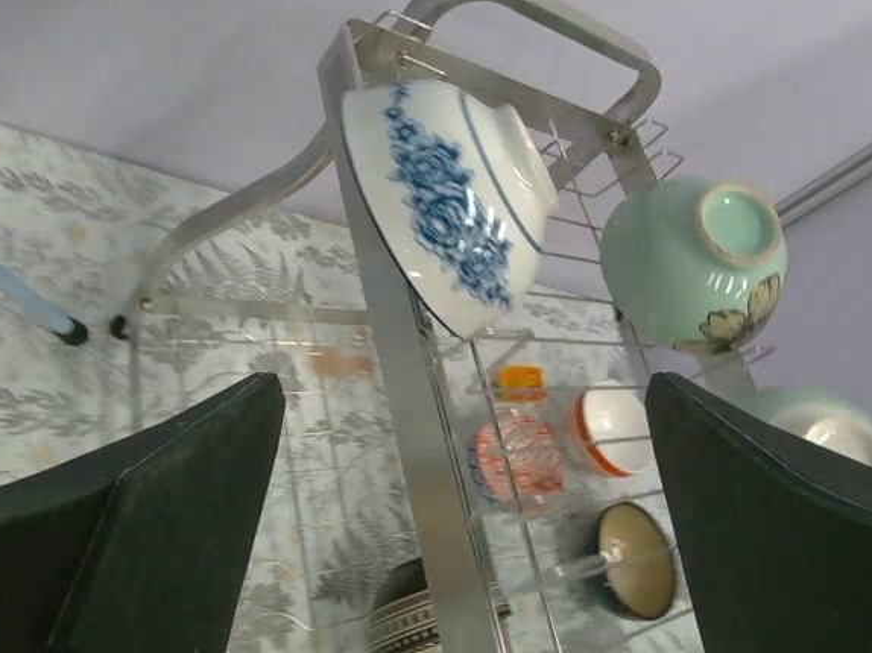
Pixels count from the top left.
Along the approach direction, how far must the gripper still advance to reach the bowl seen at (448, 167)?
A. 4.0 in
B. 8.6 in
A
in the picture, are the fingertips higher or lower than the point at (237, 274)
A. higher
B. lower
B
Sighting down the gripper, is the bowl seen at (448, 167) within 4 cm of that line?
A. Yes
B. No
A
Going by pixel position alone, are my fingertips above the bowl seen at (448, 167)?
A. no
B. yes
A
